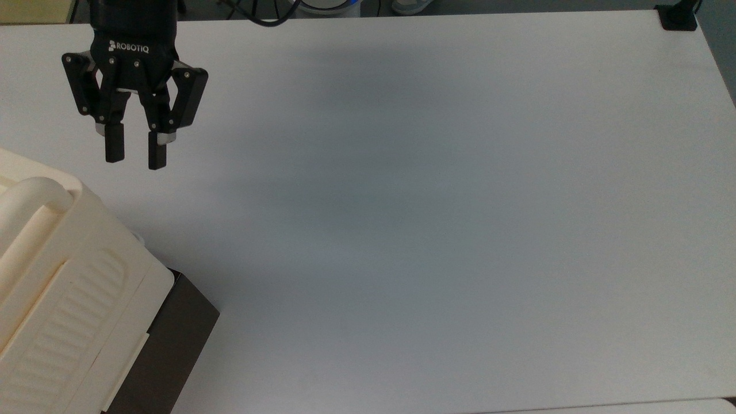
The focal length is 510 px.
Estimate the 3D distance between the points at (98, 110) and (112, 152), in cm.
4.3
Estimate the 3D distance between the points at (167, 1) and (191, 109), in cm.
9.8
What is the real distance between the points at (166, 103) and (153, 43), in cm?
5.8
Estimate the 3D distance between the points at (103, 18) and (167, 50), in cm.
5.6
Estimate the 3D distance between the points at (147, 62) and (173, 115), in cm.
5.3
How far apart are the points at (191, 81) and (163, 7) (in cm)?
6.7
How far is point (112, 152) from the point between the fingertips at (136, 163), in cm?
2.4
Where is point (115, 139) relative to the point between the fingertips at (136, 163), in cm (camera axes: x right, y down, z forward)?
-1.9, -2.3, -0.4
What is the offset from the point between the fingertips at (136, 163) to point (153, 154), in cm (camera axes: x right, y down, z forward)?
2.5, -0.7, -1.8
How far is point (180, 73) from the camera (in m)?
0.480
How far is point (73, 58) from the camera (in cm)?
48.7
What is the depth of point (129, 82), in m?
0.484
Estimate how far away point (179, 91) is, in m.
0.477
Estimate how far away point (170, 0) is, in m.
0.467
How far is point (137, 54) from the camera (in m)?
0.475
